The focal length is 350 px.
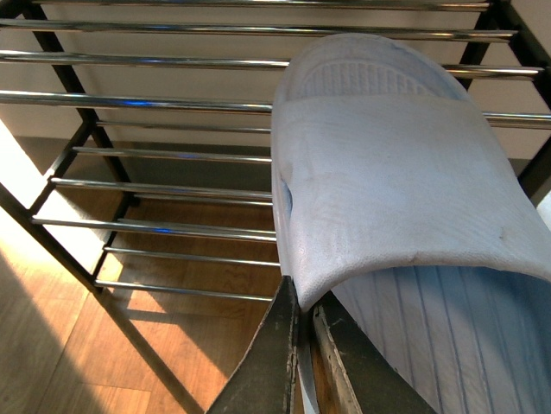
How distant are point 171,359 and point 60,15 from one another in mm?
498

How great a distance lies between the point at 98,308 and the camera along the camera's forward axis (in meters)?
0.57

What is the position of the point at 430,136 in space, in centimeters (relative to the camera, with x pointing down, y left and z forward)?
(-2.3, -5.1, 11.4)

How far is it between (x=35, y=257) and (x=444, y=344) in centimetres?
71.7

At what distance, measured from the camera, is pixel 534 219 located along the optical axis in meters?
0.09

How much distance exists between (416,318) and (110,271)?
59.6cm

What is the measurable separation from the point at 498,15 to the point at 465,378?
14.98 inches

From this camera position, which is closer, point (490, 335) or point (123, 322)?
point (490, 335)

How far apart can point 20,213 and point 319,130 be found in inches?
17.37

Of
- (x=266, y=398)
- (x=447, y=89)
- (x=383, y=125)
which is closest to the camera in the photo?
(x=266, y=398)

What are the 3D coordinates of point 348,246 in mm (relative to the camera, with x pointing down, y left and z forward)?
(9, -17, 80)

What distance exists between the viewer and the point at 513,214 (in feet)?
0.30

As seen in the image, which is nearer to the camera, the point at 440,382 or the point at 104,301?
the point at 440,382

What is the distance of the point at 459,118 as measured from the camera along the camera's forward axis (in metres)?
0.12

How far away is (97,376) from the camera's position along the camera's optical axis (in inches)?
19.76

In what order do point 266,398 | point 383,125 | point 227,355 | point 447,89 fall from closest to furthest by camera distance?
point 266,398 → point 383,125 → point 447,89 → point 227,355

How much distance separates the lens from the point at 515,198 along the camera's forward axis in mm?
96

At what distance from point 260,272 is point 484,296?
49.2 cm

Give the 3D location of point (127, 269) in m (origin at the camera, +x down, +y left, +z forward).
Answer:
(0.111, 0.265, 0.612)

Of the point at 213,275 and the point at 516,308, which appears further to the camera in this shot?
the point at 213,275

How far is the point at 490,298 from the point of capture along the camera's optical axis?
0.424ft

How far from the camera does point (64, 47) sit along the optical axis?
47.1 cm

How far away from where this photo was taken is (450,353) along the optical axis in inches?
4.86
